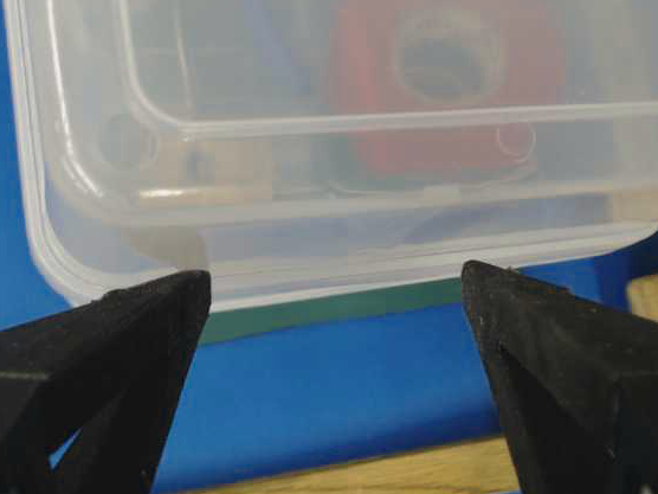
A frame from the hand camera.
Comparing point column 14, row 257 with point column 2, row 424, the object at greater depth is point column 14, row 257.
From the lens, point column 334, row 315 is about 12.2 in away.
The estimated distance from point column 14, row 257 to point column 334, row 315 is 5.1 in.
Along the camera's viewing axis, point column 17, row 168 is 12.4 in out.
The camera is separated from point column 436, row 364 by 12.1 in.
The real-world distance between point column 436, row 364 and point column 17, row 168 is approximately 7.4 in.
Relative to the camera, point column 413, row 393 sits at a depth of 12.0 in.
The distance between the camera and point column 586, row 261 comes out to 12.7 in.
